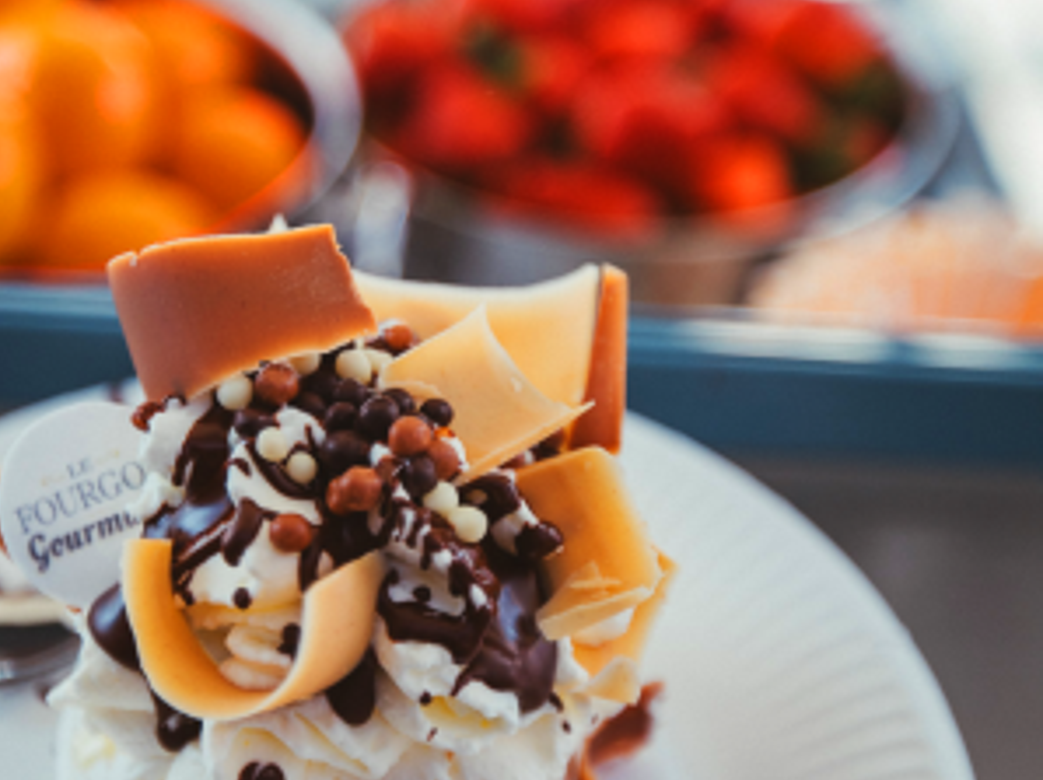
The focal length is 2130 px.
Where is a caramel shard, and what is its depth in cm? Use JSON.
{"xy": [232, 306], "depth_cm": 38.2}
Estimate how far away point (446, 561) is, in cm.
36.7
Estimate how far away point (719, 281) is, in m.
0.596
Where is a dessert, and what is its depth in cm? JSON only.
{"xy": [358, 613], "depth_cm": 36.7}
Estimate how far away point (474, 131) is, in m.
0.612
